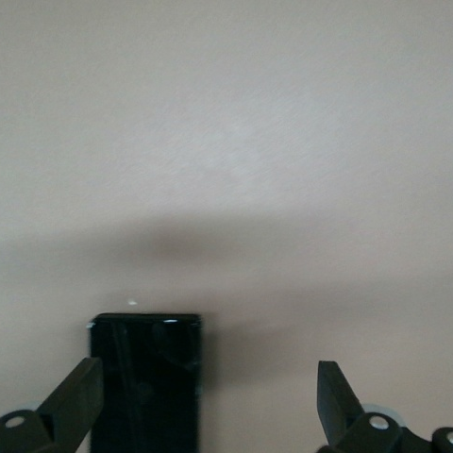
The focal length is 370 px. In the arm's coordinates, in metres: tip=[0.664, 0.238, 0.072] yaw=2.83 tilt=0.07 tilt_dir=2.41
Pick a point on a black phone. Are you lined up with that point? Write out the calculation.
Black phone: pixel (150, 353)
Where the gripper would land: (210, 310)
Gap right in the picture: about -0.039 m
Gap up in the picture: about -0.023 m
Picture right, in the arm's axes = (cos(yaw), sin(yaw)) = (cos(2.83), sin(2.83)) = (-0.952, 0.307)
Picture up, in the arm's axes = (-sin(yaw), cos(yaw)) = (-0.307, -0.952)
Move = gap right * picture right + gap up * picture up = -0.039 * (-0.952, 0.307) + (-0.023) * (-0.307, -0.952) = (0.044, 0.010) m
Target = tip + move = (0.664, 0.238) + (0.044, 0.010) = (0.708, 0.248) m
Length of the move = sqrt(0.044^2 + 0.010^2) = 0.045 m
Lined up (within 0.02 m)? 0.045 >= 0.02, so no
